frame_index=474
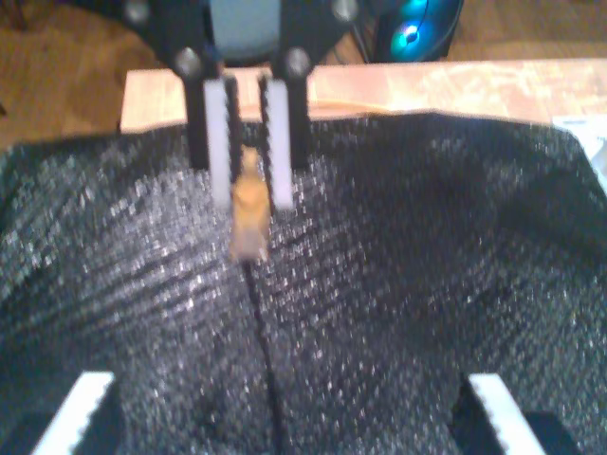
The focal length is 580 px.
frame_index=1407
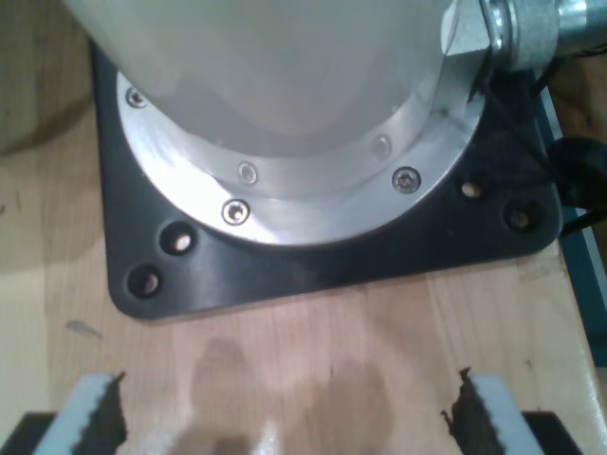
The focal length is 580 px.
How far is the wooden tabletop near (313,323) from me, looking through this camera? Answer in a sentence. From the lens, the wooden tabletop near (313,323) is about 7.4 inches away.
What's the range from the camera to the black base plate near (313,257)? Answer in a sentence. Measured from the camera, the black base plate near (313,257) is 7.4 inches away.
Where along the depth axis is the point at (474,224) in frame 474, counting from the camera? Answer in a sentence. The camera sees the point at (474,224) in frame 474 at a depth of 19.0 inches.
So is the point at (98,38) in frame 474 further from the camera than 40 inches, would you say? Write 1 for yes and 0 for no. 1
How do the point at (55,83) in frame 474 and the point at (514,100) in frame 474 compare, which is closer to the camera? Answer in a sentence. For the point at (55,83) in frame 474 versus the point at (514,100) in frame 474, closer to the camera is the point at (514,100) in frame 474.
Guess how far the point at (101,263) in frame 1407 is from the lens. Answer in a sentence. Seen from the camera, the point at (101,263) in frame 1407 lies at a depth of 7.8 inches.
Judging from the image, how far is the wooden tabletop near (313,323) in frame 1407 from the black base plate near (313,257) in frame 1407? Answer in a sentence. The Euclidean distance from the wooden tabletop near (313,323) in frame 1407 to the black base plate near (313,257) in frame 1407 measures 0.8 inches.
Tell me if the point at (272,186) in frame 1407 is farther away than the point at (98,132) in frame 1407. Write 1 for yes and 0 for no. 0
